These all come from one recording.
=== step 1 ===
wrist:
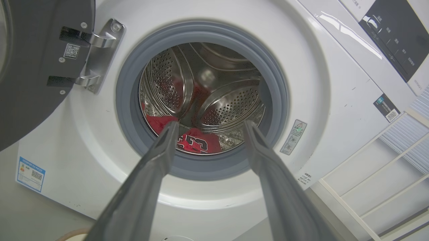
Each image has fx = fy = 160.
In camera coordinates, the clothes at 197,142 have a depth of 54.6 centimeters.
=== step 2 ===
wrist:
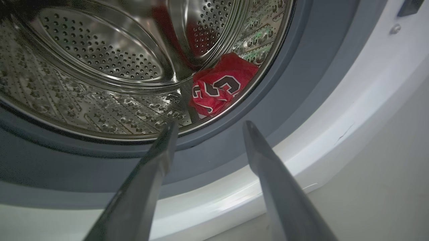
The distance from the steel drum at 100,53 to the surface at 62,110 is 18.6 centimeters.
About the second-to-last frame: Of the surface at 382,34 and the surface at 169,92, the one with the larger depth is the surface at 169,92.
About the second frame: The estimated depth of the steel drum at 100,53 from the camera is 42.6 centimeters.
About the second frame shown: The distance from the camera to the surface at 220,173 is 20.5 centimeters.
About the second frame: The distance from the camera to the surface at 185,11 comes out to 42.4 centimeters.
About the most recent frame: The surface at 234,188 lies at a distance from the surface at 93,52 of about 47.2 centimeters.
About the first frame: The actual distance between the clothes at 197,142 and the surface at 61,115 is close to 35.2 centimeters.
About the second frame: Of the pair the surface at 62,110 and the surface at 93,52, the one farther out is the surface at 93,52.
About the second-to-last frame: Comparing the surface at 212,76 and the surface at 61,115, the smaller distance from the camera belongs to the surface at 61,115.
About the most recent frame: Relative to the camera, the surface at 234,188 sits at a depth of 25.6 centimeters.
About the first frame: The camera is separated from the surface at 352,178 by 152.7 centimeters.
